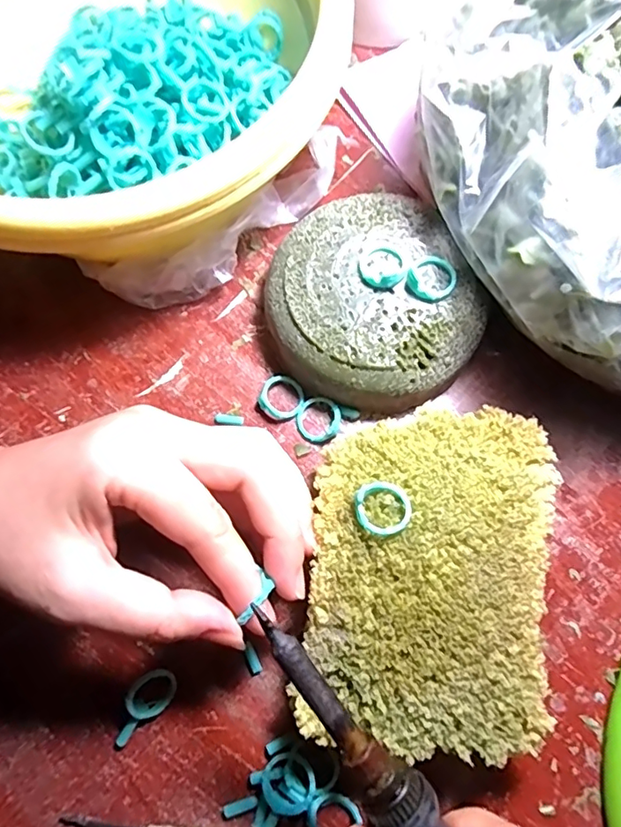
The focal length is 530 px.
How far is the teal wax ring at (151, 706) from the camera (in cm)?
22.3
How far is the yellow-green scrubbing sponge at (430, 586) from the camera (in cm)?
22.4
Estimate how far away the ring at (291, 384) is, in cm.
26.4
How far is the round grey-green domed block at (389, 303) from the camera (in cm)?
26.0
